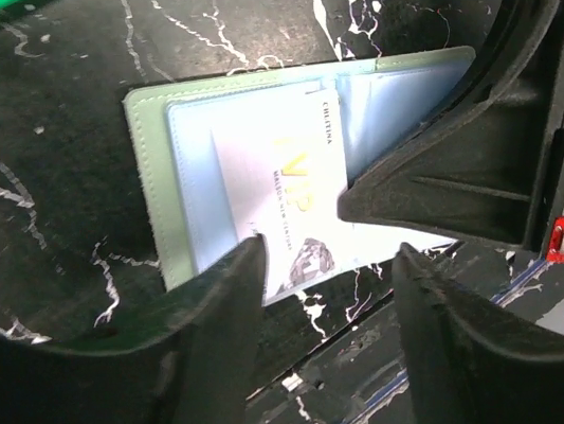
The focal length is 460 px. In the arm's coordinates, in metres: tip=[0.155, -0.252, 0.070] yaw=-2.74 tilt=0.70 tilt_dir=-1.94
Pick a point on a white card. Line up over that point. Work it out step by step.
White card: pixel (279, 182)
Where the gripper would land: (265, 193)
Offset right in the image ≈ 0.006 m
Offset up in the image ≈ 0.004 m
Image right, in the arm's axes = (cos(yaw), sin(yaw)) = (cos(-2.74), sin(-2.74)) = (-0.920, -0.391)
Image up, in the arm's axes = (-sin(yaw), cos(yaw)) = (0.391, -0.920)
Move = offset right * image right + offset up * image up = 0.006 * (-0.920, -0.391) + 0.004 * (0.391, -0.920) = (-0.004, -0.006) m
Goal = tip + move = (0.155, -0.252) + (-0.004, -0.006) = (0.151, -0.258) m
Length of the move = sqrt((-0.004)^2 + (-0.006)^2) = 0.007 m
Lined up already (within 0.02 m)? 0.007 < 0.02, so yes
